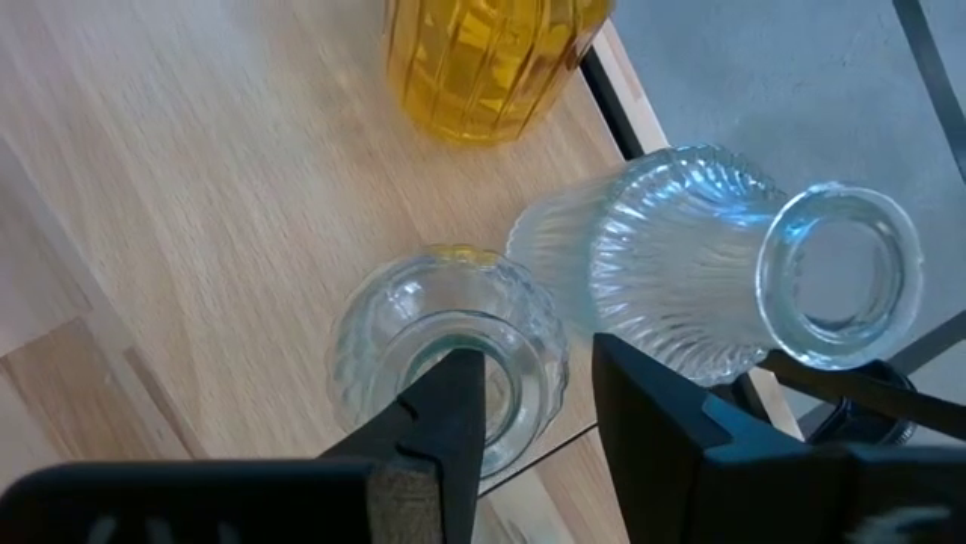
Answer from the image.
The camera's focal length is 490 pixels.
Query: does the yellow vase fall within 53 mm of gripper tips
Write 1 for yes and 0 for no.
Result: 0
